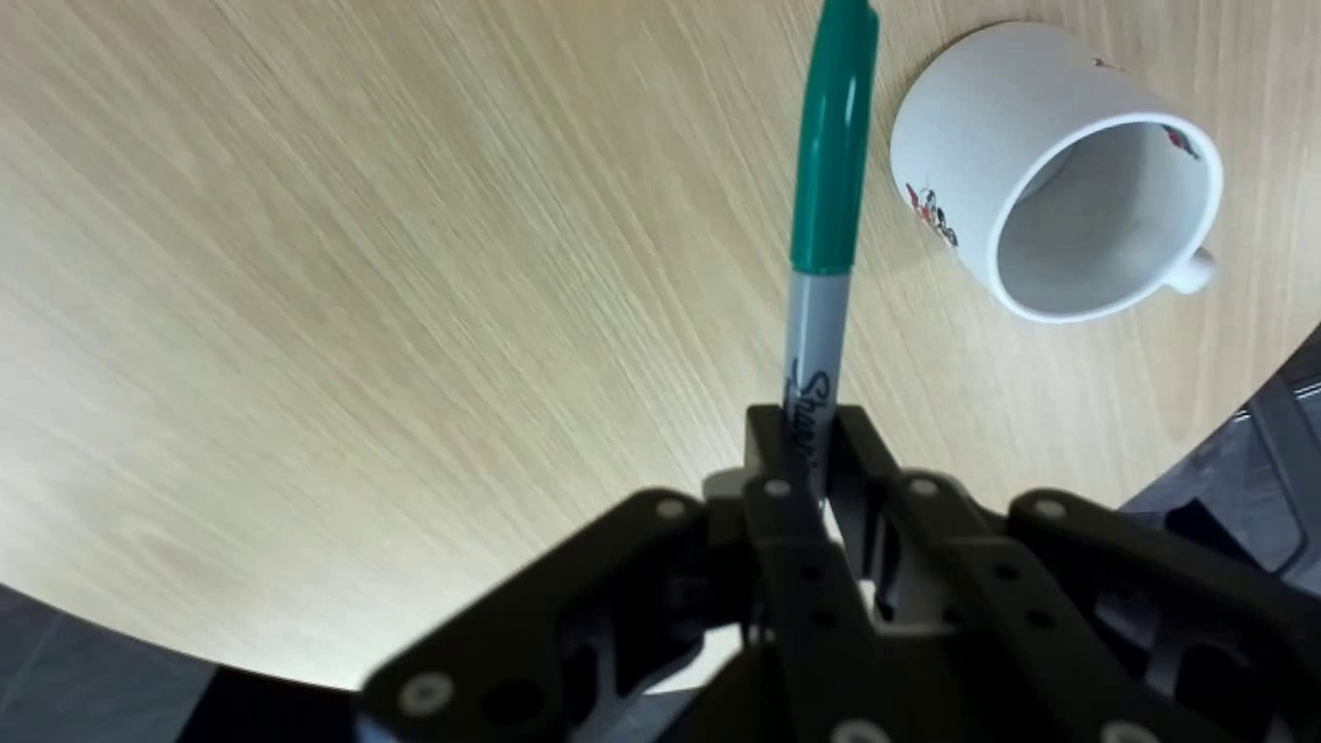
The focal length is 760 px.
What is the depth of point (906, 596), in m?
0.12
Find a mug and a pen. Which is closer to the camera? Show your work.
Mug: at (1053, 238), depth ≈ 36.1 cm
Pen: at (837, 101), depth ≈ 14.4 cm
Comparison: 14.4 < 36.1
Answer: pen
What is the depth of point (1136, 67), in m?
0.35
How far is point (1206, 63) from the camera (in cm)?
35.7
